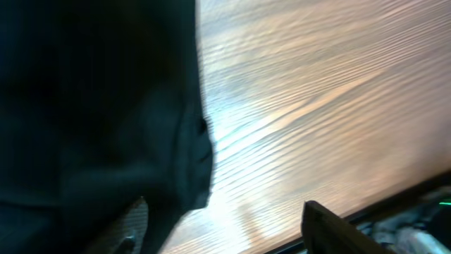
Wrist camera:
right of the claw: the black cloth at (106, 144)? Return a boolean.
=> false
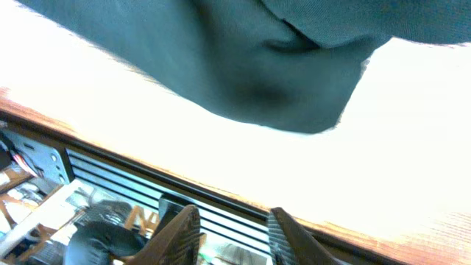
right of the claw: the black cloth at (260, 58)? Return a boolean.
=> true
